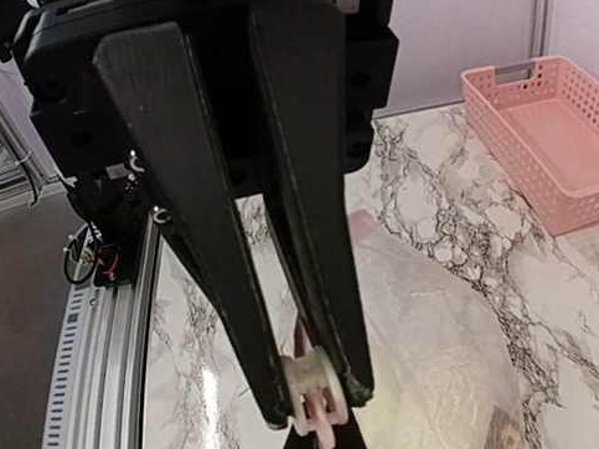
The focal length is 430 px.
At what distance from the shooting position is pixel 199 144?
7.1cm

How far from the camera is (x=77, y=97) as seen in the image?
8.7cm

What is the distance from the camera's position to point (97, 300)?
543mm

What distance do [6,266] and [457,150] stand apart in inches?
30.43

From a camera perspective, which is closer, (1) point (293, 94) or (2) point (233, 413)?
(1) point (293, 94)

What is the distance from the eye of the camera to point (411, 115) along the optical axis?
682 millimetres

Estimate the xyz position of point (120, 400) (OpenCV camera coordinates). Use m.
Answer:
(-0.205, 0.203, 0.437)

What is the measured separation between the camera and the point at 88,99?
0.09 m

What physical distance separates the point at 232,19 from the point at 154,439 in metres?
0.44

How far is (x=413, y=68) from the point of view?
70.8cm

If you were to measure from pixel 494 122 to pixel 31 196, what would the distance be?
0.85 metres

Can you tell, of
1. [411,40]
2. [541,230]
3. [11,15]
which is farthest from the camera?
[411,40]

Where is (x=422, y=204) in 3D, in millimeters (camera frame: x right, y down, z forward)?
(161, -26, 547)

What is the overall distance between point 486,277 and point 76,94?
0.46m

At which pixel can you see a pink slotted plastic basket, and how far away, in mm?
(563, 137), 569 mm

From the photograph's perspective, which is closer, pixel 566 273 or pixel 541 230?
pixel 566 273

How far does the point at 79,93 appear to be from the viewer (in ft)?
0.28

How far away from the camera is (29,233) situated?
2.223 ft
